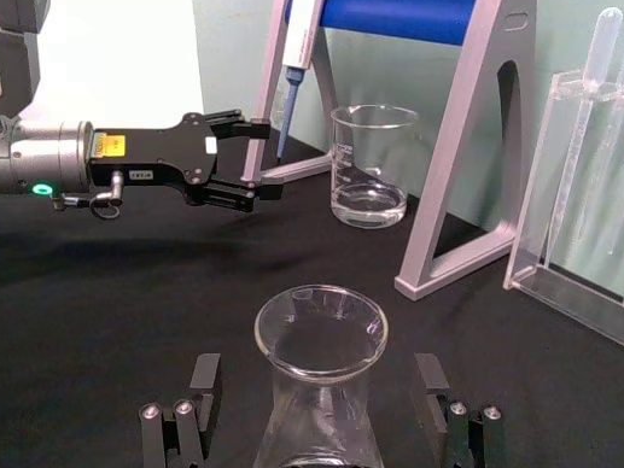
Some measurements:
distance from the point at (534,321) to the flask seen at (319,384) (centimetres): 30.7
